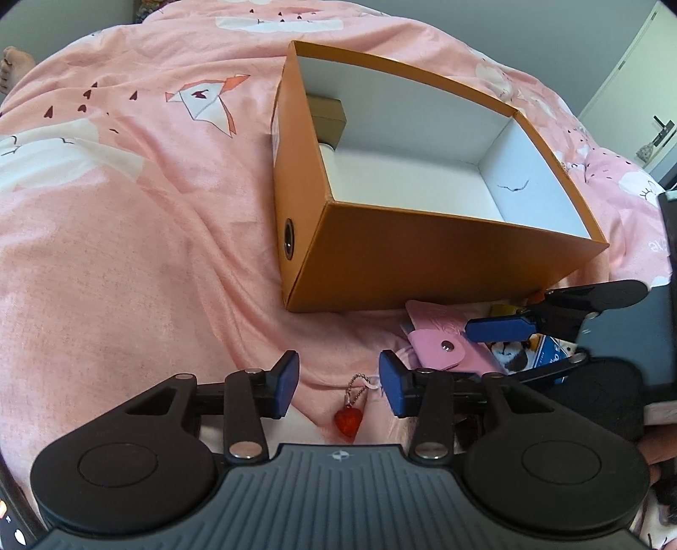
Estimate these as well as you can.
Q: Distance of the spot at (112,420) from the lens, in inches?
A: roughly 2.3 in
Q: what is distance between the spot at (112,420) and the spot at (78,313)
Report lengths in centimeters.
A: roughly 4.8 cm
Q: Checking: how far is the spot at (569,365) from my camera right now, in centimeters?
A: roughly 11.4 cm
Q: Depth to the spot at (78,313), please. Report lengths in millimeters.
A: roughly 81 mm
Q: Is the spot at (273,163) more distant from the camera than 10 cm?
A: yes
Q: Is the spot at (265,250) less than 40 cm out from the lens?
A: yes
